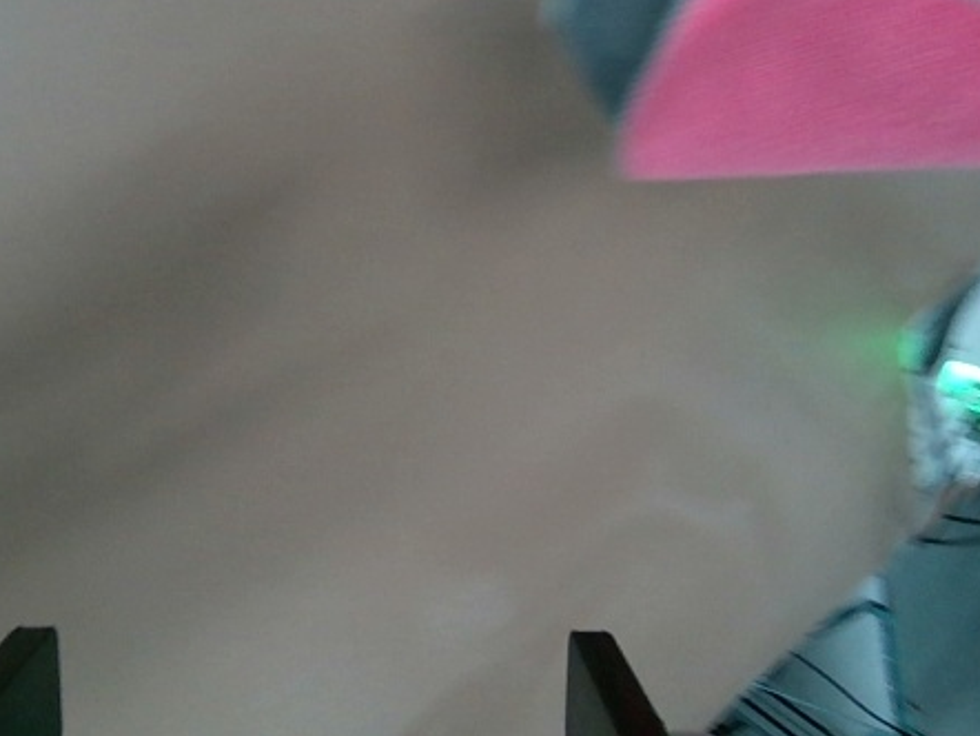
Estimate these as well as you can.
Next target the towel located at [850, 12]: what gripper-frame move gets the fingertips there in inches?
right 7.1, up 6.3 and forward 6.0
